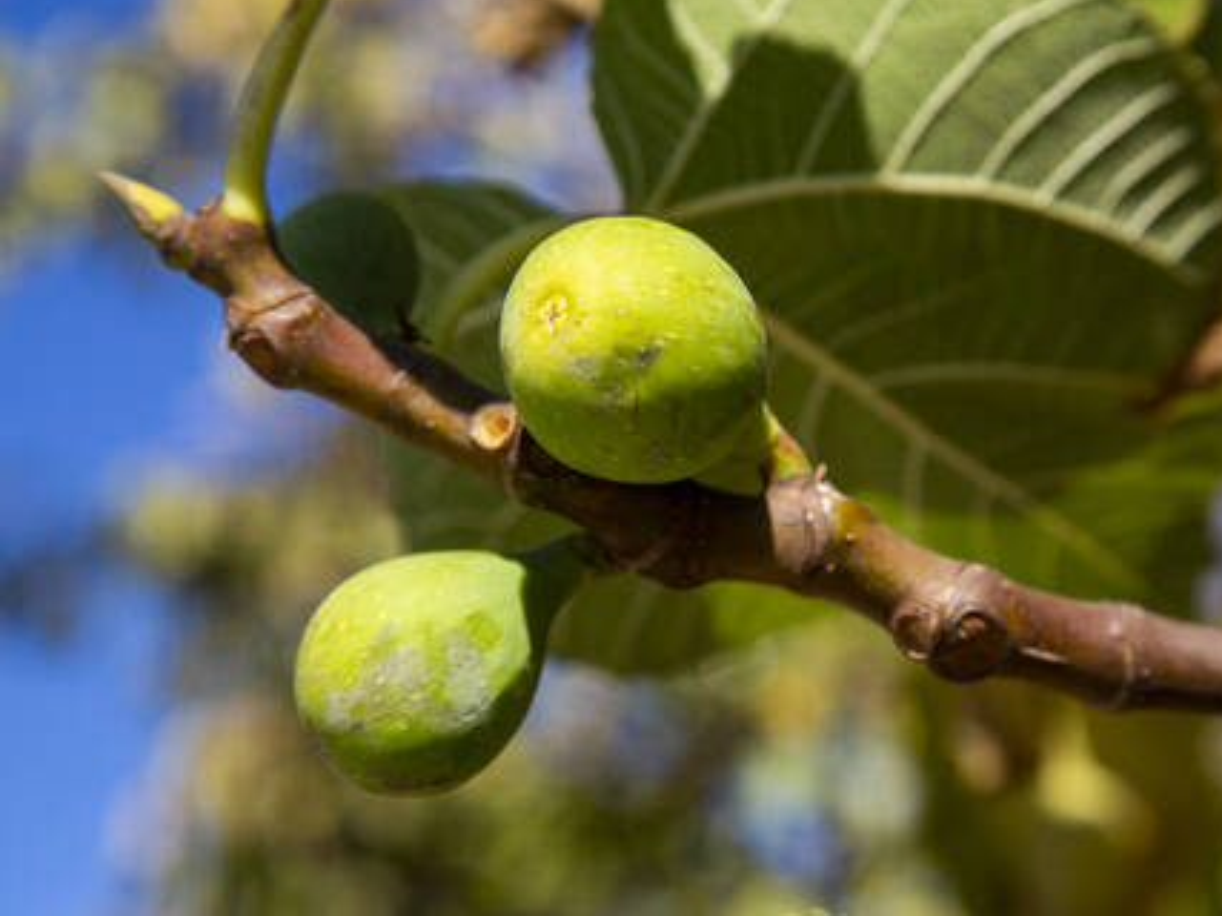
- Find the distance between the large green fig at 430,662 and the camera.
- ~31.9 cm
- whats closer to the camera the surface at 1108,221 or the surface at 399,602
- the surface at 399,602
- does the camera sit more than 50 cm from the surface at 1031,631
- no
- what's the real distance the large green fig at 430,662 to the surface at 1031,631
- ~9.4 cm
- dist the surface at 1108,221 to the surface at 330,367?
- ~19.7 cm
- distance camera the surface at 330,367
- ~33.8 cm
